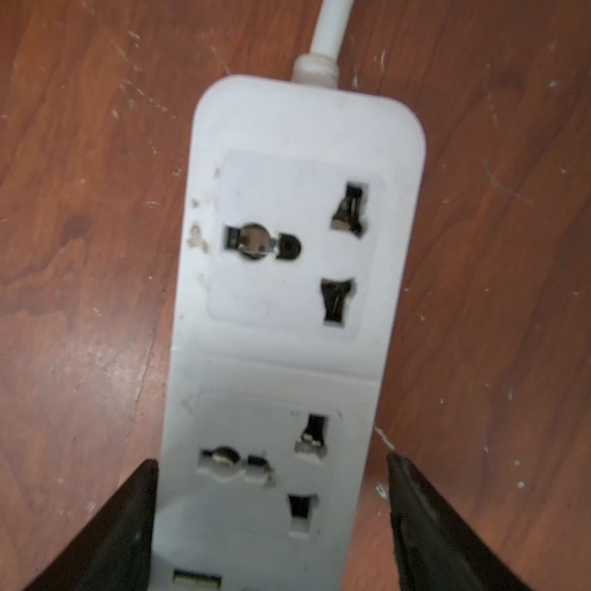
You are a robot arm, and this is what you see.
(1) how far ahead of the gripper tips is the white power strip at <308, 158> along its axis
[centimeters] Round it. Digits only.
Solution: 1
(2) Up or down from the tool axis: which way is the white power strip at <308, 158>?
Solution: up
